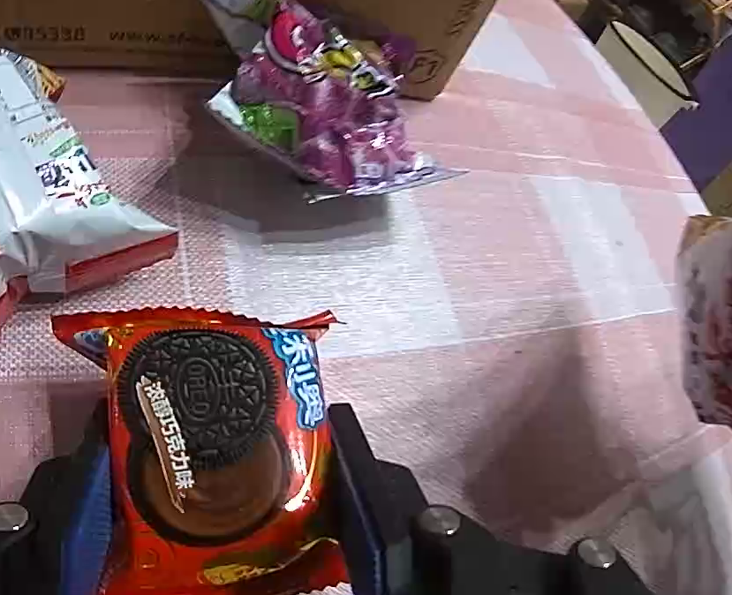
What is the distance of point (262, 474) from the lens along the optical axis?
94 mm

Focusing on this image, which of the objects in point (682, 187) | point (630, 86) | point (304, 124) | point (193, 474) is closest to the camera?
point (193, 474)

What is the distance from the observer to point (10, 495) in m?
0.123

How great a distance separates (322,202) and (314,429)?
0.135 meters

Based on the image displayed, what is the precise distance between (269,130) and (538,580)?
0.152 metres

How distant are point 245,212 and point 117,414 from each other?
0.405 feet

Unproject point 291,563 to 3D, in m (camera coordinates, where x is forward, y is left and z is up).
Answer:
(0.094, 0.012, -0.051)

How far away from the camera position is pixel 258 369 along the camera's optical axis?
0.104 metres

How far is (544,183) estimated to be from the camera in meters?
0.289

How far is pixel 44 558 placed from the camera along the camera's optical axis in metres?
0.061

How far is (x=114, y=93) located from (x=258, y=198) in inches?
3.23

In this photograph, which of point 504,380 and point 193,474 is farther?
point 504,380

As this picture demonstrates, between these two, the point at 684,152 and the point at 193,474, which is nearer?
the point at 193,474

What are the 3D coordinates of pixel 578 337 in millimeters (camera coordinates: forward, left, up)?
(242, -101, -19)

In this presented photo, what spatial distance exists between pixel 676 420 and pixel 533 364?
0.102 m

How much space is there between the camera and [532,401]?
0.214 m

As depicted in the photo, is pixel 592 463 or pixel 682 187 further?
pixel 682 187

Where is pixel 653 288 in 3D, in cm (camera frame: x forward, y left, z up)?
(28.7, -17.1, 0.4)

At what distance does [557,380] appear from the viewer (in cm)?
22.4

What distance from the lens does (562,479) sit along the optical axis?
0.202 metres

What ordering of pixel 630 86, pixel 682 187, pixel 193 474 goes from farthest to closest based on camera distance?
pixel 630 86
pixel 682 187
pixel 193 474

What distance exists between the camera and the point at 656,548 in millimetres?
204

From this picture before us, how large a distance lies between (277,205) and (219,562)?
0.150 metres
